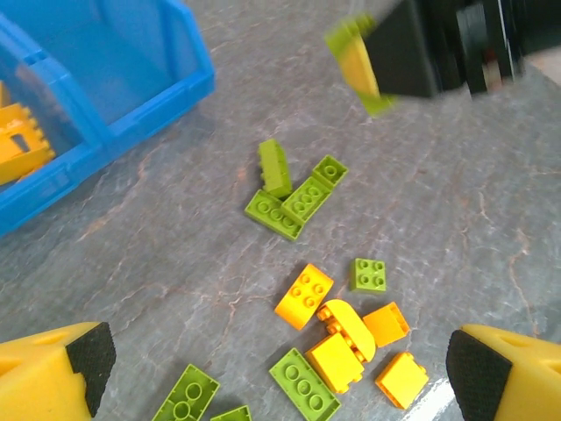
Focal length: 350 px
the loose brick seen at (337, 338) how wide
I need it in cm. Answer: I'd say 3.5cm.
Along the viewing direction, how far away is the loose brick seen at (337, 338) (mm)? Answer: The loose brick seen at (337, 338) sits about 311mm away.
